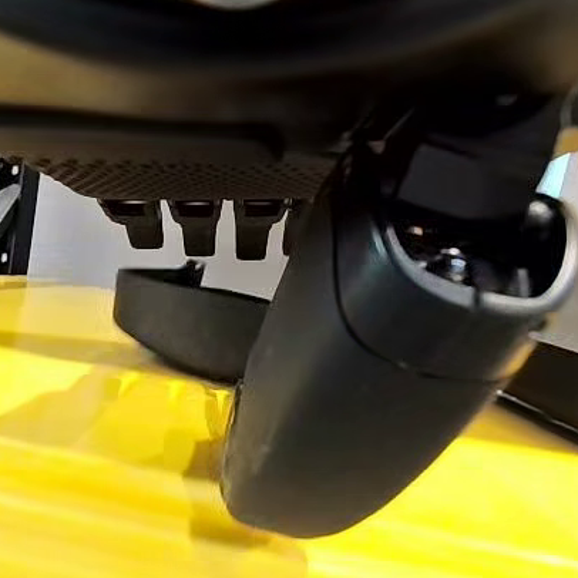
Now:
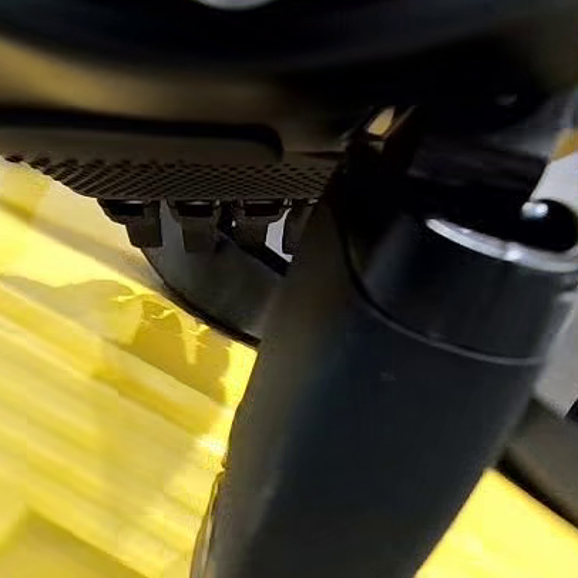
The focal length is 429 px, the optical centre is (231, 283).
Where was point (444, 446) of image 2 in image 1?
on the gripper
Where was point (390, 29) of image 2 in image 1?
on the gripper
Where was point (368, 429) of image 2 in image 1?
on the gripper
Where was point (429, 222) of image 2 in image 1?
on the gripper
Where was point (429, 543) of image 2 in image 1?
on the gripper
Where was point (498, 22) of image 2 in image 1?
on the gripper
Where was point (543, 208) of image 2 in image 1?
on the gripper
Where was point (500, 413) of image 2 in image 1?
on the gripper
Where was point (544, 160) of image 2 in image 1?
on the gripper
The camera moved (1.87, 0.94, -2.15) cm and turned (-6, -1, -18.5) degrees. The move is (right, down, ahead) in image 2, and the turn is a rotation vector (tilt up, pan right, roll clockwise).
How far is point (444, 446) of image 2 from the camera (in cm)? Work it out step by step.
Match in image 1: it moves with the camera, so can't triangulate
Estimated depth ≈ 5.4 cm
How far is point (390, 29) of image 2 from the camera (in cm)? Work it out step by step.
Match in image 1: it moves with the camera, so can't triangulate
Estimated depth ≈ 4.3 cm
